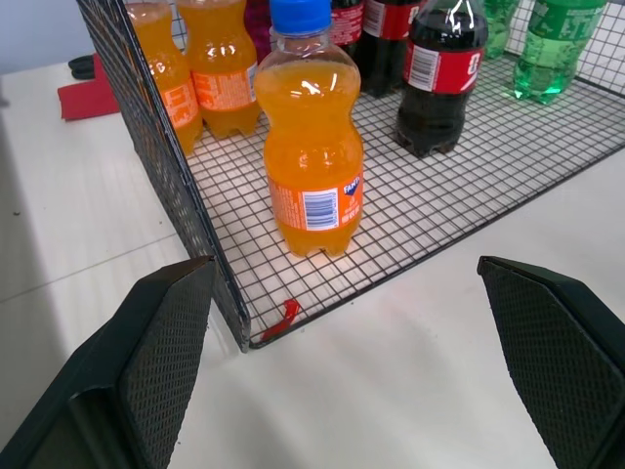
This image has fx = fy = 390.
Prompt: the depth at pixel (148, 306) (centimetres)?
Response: 7.0

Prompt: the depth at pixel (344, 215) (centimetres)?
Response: 24.2

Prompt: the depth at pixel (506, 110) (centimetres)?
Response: 41.2

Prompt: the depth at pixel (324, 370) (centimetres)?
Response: 21.8

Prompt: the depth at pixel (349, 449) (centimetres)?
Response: 19.0

